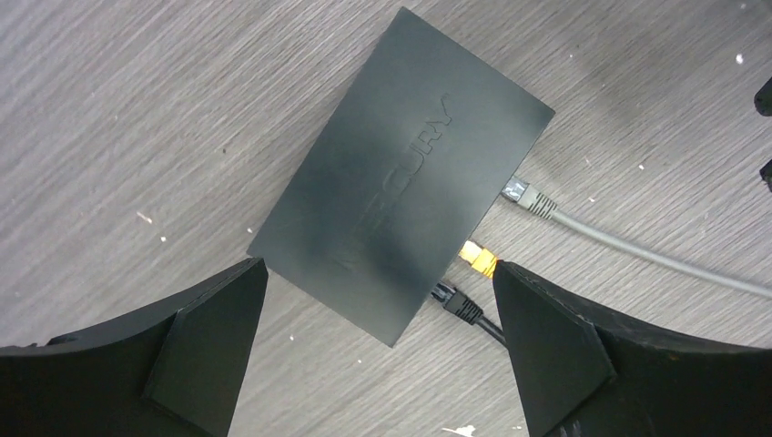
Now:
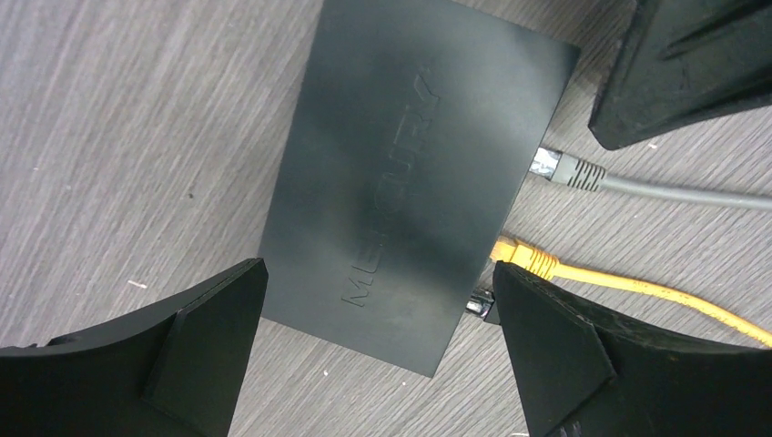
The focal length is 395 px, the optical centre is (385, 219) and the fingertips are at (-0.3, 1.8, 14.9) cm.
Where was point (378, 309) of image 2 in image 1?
[360, 278]
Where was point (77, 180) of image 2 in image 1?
[127, 113]
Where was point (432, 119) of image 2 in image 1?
[442, 134]
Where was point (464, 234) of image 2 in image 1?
[440, 236]
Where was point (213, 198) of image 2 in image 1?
[243, 158]
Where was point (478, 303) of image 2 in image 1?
[442, 291]
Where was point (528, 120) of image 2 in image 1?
[510, 152]
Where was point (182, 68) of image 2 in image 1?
[254, 50]
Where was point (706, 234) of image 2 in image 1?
[620, 277]
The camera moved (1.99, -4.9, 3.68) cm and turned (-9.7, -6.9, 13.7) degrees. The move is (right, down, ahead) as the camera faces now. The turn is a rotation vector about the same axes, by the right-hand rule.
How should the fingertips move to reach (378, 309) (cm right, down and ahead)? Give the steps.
In image 1: (360, 278)
Lens distortion: small
With the camera's turn undone = (360, 278) rotated by (9.7, 6.9, -13.7) degrees = (414, 210)
Disparity in y = 210 - 309 = -99 px
Pixels from centre = 210 - 219 = -9 px
Depth = (focal length × move down - pixels from centre × move ahead) / disparity = (395 × (-4.9) - (-9) × 3.68) / (-99) = (-1935.5 - (-33.12)) / (-99) = -1902.38 / (-99) = 19.2 cm
Right of the camera = (x - centre x) × depth / focal length = (378 - 385) × 19.2 / 395 = -0.3 cm
Down from the camera = (y - centre y) × depth / focal length = (309 - 219) × 19.2 / 395 = 4.4 cm
Offset = (right, down, depth) - fingertips = (-0.3, 4.4, 19.2) - (-0.3, 1.8, 14.9) = (0.0, 2.6, 4.3) cm
Would the fingertips close on that exact spot? no
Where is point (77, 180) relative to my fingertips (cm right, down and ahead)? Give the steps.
In image 1: (127, 113)
Lens distortion: small
With the camera's turn undone = (127, 113) rotated by (9.7, 6.9, -13.7) degrees = (155, 107)
Disparity in x = 155 - 77 = 78 px
Pixels from centre = 155 - 385 = -230 px
Depth = (focal length × move right - pixels from centre × move ahead) / disparity = (395 × 1.99 - (-230) × 3.68) / 78 = (786.05 - (-846.4)) / 78 = 1632.45 / 78 = 20.9 cm
Right of the camera ≈ -16.5 cm
Down from the camera ≈ -2.1 cm
Offset = (right, down, depth) - fingertips = (-16.5, -2.1, 20.9) - (-0.3, 1.8, 14.9) = (-16.2, -3.9, 6.0) cm
Would the fingertips close on that exact spot? no
